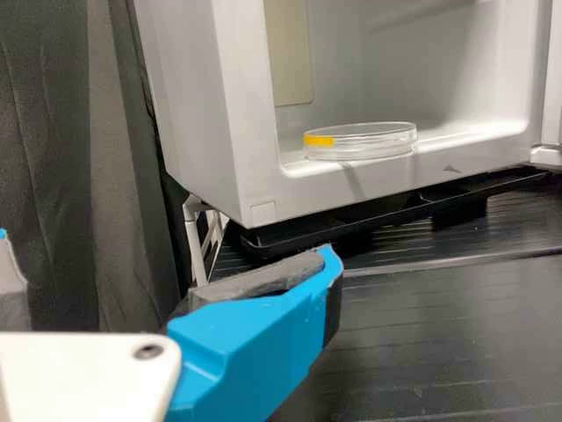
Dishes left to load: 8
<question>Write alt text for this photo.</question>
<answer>A blue-tipped gripper in front of an open white appliance with a clear round dish inside.</answer>
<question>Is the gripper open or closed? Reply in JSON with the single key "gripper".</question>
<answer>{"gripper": "open"}</answer>
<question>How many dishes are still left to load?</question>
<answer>There are 8 dishes left to load.</answer>
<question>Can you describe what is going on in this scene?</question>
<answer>A clear, shallow round dish with a strip of orange-yellow tape sits at the front edge of an open white, box-shaped appliance. The appliance stands over a dark, ridged surface, with dark fabric hanging to the left. Blue and dark gripper parts and a white piece reach in from the lower left.</answer>
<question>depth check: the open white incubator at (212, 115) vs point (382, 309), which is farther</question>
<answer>the open white incubator at (212, 115)</answer>
